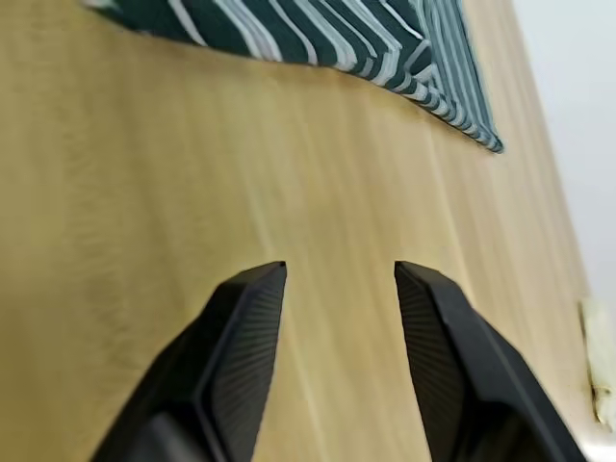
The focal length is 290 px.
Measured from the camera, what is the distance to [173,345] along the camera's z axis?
6.1 centimetres

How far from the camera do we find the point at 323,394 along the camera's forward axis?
0.140 m

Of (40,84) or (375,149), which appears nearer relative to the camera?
(40,84)

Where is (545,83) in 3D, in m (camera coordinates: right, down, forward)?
(0.482, -0.344, 0.603)

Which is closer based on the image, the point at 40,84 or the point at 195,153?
the point at 40,84

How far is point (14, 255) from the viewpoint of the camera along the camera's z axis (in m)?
0.080

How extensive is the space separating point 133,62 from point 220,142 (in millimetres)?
39

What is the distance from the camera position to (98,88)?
0.097m

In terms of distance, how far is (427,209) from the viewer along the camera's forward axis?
0.236 metres

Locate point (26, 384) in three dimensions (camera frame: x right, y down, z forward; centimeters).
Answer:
(-7.8, 3.7, 7.8)

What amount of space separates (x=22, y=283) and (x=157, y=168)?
0.171ft

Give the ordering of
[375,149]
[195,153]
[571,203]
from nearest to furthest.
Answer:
[195,153]
[375,149]
[571,203]

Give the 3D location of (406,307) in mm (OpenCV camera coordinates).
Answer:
(27, 17, 86)

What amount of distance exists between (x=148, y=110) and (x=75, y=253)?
56 mm

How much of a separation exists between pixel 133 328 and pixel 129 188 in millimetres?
47

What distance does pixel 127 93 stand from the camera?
103 millimetres

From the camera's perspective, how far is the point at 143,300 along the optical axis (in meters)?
0.098

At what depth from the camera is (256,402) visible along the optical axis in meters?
0.072

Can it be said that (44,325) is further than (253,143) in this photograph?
No

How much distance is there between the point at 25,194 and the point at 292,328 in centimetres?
10.3

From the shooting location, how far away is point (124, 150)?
0.328 feet

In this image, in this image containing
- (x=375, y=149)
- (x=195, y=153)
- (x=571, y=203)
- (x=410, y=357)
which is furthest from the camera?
(x=571, y=203)

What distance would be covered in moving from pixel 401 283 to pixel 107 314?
0.302 ft
